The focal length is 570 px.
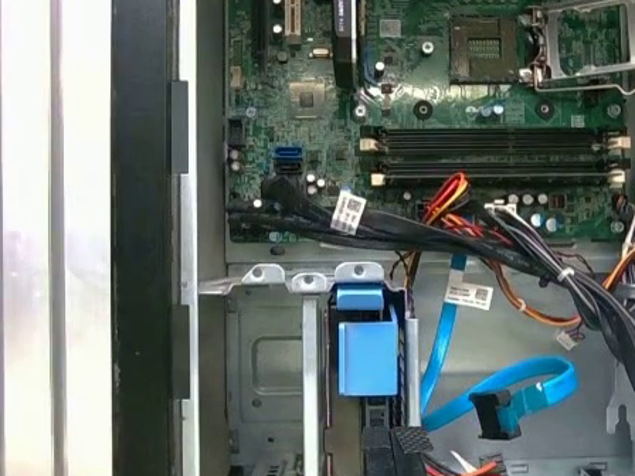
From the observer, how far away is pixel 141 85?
190mm

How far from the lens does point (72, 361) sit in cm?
36.9

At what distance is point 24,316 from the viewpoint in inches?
14.61

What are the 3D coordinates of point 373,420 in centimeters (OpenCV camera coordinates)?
(2.1, 6.6, 20.4)

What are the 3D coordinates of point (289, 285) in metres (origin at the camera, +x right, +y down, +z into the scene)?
(-0.010, 0.017, 0.203)

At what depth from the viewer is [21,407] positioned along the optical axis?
0.370 m

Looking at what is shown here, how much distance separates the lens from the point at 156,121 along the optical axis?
0.189 meters

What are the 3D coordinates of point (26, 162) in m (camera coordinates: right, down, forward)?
(-0.187, -0.049, 0.373)

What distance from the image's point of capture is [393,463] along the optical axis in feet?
0.462

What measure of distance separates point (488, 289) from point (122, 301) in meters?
0.187

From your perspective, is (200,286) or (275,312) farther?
(275,312)

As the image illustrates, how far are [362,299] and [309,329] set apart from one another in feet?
0.075

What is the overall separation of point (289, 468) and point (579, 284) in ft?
0.636

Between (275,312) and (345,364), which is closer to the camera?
(345,364)

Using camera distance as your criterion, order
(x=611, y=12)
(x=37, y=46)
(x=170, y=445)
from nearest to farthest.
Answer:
(x=170, y=445)
(x=611, y=12)
(x=37, y=46)

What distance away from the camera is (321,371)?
8.18 inches

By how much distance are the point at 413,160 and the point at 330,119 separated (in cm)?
5.7

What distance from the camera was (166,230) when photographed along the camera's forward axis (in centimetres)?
18.9

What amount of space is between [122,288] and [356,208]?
116mm

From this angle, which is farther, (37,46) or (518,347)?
(37,46)

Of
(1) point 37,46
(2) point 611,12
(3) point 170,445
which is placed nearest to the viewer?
(3) point 170,445

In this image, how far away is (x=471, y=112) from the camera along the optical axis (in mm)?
340
